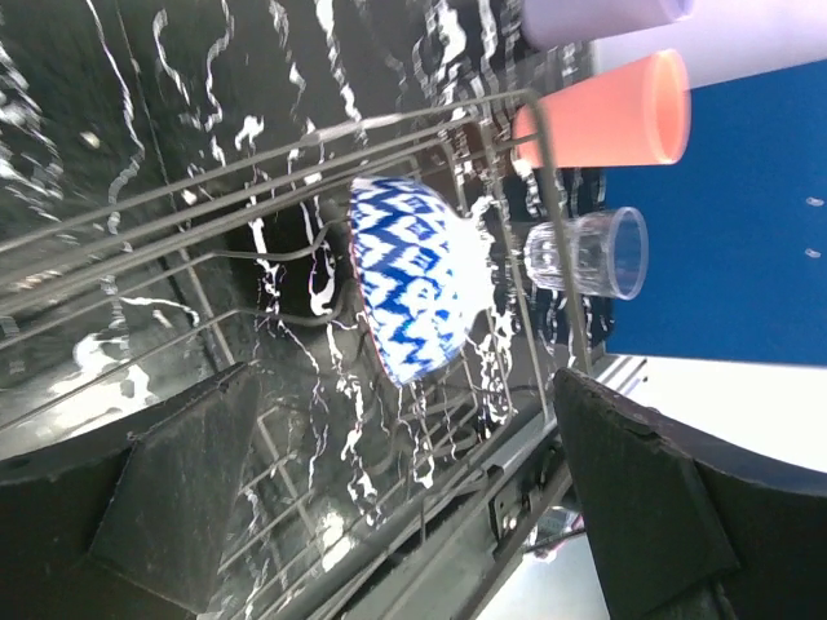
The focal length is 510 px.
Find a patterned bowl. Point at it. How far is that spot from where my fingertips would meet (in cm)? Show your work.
Where the fingertips would meet: at (408, 380), depth ~ 14.9 cm
Patterned bowl: at (420, 257), depth ~ 22.9 cm
Ahead = object depth - fingertip depth = 22.9 - 14.9 = 8.0 cm
Right of the fingertips ~ 0.4 cm
Down from the fingertips ~ -4.5 cm
Straight-line distance = sqrt(ahead**2 + right**2 + down**2) = sqrt(8.0**2 + 0.4**2 + (-4.5)**2) = 9.2 cm
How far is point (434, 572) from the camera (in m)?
0.42
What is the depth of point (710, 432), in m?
0.73
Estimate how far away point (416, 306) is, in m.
0.23
